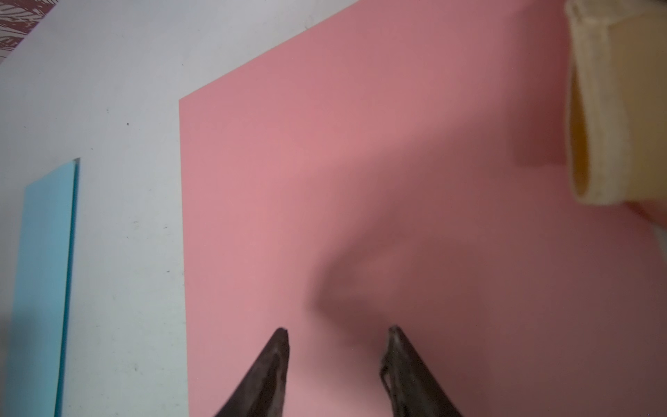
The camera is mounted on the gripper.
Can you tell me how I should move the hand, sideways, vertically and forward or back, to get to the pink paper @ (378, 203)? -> Head 15 millimetres right, 41 millimetres up and 33 millimetres forward.
